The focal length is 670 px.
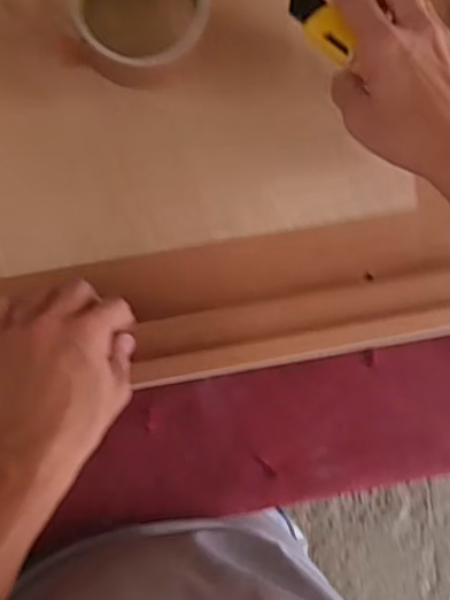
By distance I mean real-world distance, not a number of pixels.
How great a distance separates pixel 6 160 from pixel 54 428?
19.9 cm

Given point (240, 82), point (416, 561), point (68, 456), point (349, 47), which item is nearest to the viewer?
point (68, 456)

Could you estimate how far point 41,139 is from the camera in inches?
18.19

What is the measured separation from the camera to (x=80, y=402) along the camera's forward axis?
0.37 meters

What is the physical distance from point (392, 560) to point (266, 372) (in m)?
1.02

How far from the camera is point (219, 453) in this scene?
1.658 ft

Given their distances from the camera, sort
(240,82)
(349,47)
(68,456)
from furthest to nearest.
(240,82)
(349,47)
(68,456)

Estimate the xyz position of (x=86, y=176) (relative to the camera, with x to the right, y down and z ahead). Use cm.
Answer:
(-9.6, -8.5, 46.3)

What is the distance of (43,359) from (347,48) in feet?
0.88

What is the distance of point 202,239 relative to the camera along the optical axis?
0.47 meters

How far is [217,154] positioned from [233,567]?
27.2 centimetres

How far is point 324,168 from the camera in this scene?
479 millimetres

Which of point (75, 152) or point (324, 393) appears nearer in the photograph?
point (75, 152)

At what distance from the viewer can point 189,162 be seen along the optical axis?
0.47 metres

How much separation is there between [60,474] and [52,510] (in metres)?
0.02

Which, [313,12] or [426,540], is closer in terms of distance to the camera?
[313,12]

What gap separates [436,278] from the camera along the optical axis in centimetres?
49.2

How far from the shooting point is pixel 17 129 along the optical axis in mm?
460

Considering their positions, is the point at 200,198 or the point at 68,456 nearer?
the point at 68,456

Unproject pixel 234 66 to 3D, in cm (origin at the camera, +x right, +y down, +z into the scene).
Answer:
(0.6, -16.1, 46.8)

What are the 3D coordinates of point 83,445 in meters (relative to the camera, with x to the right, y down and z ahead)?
(-0.080, 0.082, 0.373)

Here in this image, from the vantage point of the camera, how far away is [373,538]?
1.36 m

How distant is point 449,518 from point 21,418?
1.22 metres
